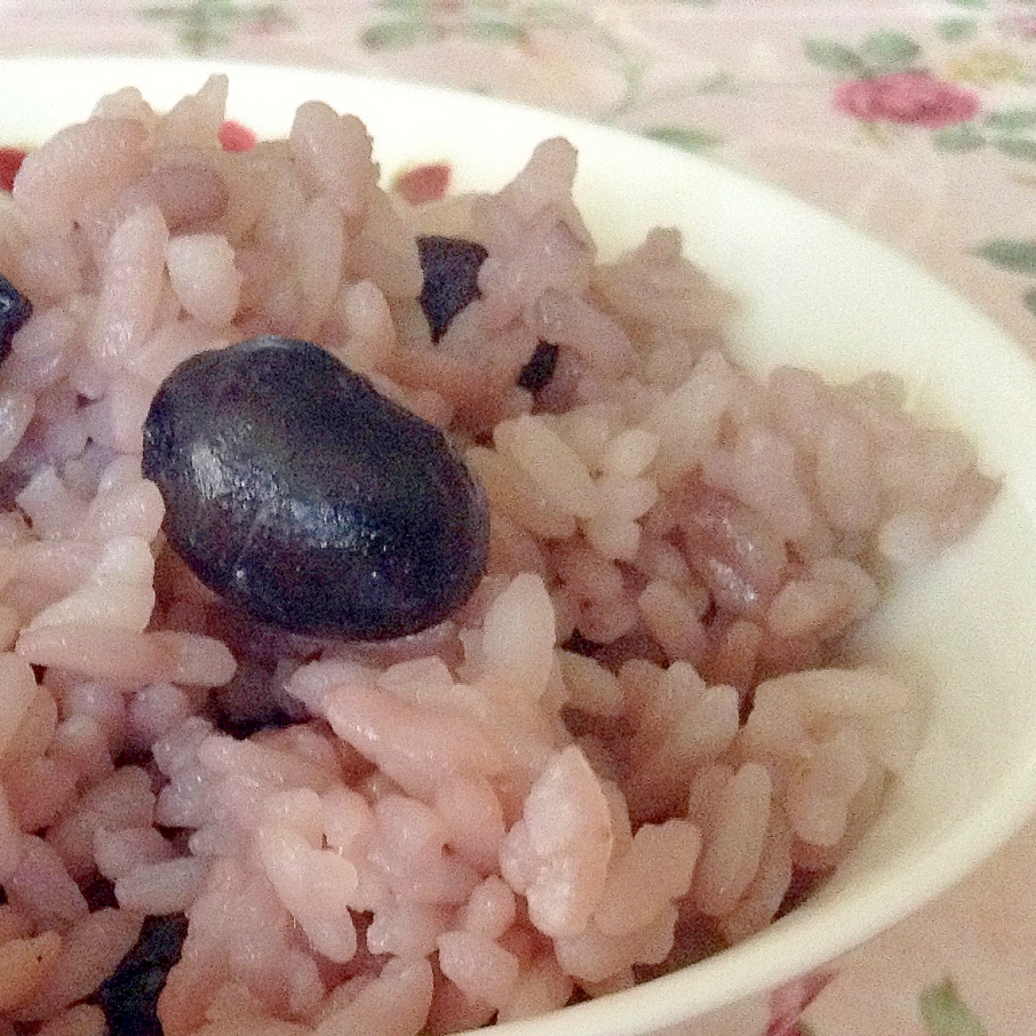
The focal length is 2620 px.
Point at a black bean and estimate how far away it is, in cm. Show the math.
Pixel: (309, 495)
Opposite edges: (158, 390), (464, 596)
Apparent span = sqrt((464 - 158)^2 + (596 - 390)^2) = 369 px
Physical span ≈ 2.0 cm
Distance from the camera = focal length * physical span / apparent span = 2620 * 2.0 / 369 = 14.2 cm
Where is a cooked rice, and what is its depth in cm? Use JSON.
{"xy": [105, 651], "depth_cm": 14.7}
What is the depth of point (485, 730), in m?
0.140
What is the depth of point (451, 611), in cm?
14.9
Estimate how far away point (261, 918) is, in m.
0.144
